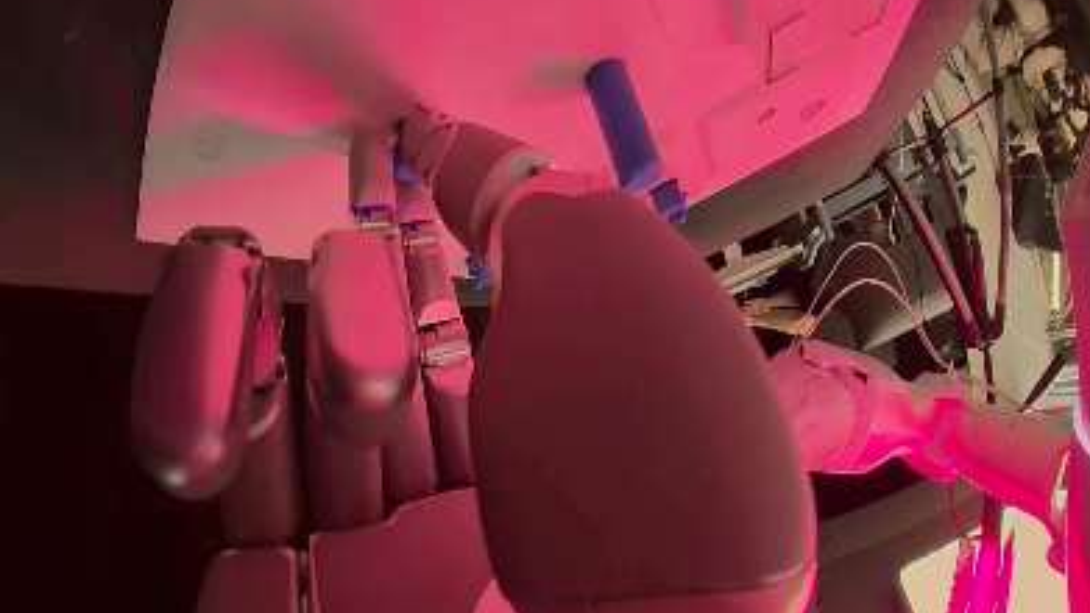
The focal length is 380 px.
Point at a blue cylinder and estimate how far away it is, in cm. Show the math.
Position in the image: (620, 112)
Edges: (602, 61), (646, 190)
Apparent size = √((646 - 602)² + (190 - 61)²) = 136 px
Real size ≈ 4.3 cm
Depth = focal length × real size / apparent size = 380 × 4.3 / 136 = 12.0 cm
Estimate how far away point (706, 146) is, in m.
0.23
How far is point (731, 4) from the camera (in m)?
0.12
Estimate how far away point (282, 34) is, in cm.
9.2
